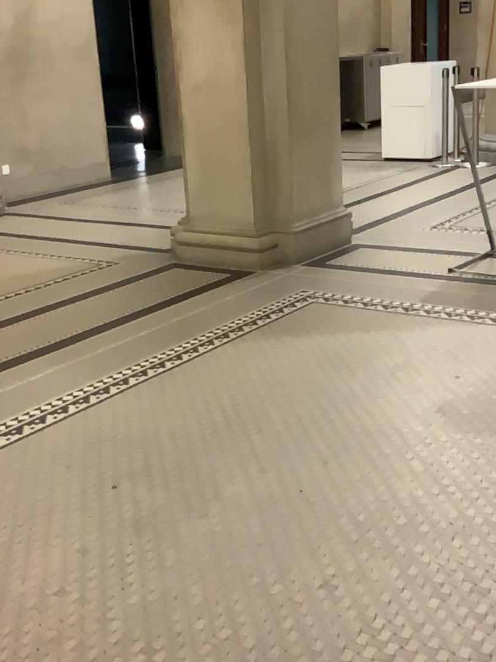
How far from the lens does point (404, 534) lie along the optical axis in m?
2.97

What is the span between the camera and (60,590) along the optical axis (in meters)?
2.79

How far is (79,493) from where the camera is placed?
339 centimetres

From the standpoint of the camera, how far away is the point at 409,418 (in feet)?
12.5

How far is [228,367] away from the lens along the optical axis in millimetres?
4490

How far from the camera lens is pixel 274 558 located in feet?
9.48

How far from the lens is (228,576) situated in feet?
9.21

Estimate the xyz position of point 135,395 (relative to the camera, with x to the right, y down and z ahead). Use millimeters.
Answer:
(-481, 276, 4244)

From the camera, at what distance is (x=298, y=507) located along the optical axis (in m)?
3.19

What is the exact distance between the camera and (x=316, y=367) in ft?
14.5
